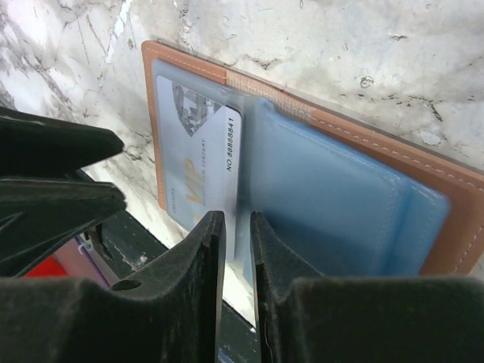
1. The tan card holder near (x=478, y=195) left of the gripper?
No.
